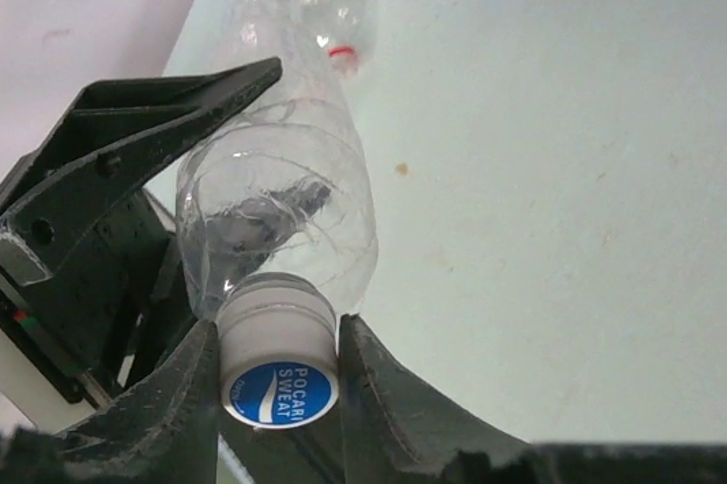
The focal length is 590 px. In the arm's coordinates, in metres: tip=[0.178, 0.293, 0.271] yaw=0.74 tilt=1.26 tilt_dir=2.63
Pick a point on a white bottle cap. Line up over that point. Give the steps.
White bottle cap: pixel (277, 317)
Where the gripper would land: (281, 330)
Gap right in the picture: about 0.008 m
Gap up in the picture: about 0.002 m
Picture right, in the arm's axes = (cos(yaw), sin(yaw)) = (cos(0.74), sin(0.74)) = (0.738, 0.674)
Picture up, in the arm's axes = (-sin(yaw), cos(yaw)) = (-0.674, 0.738)
Move = gap right * picture right + gap up * picture up = 0.008 * (0.738, 0.674) + 0.002 * (-0.674, 0.738) = (0.005, 0.007) m
Target = tip + move = (0.178, 0.293) + (0.005, 0.007) = (0.183, 0.300) m
Length of the move = sqrt(0.005^2 + 0.007^2) = 0.009 m
Lined up before moving (within 0.02 m)? 0.009 < 0.02, so yes
